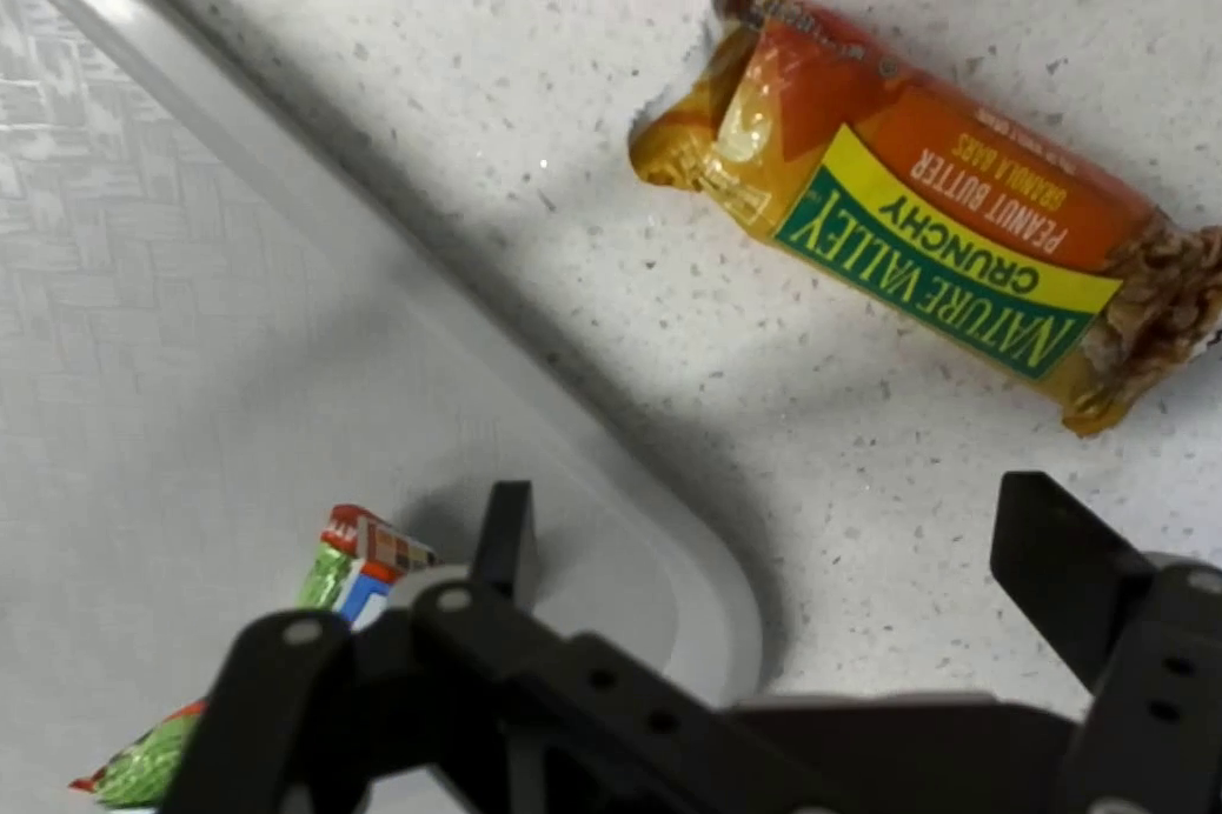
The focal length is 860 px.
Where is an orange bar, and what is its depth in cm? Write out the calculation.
Position in the image: (937, 200)
Opposite edges: (707, 67), (1199, 354)
Size in pixels = sqrt((1199 - 707)**2 + (354 - 67)**2) = 570 px
Physical size ~ 11.8 cm
Distance = focal length * physical size / size in pixels = 860 * 11.8 / 570 = 17.8 cm
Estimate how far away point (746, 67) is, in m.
0.16
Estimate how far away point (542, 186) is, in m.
0.19
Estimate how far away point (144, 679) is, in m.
0.24
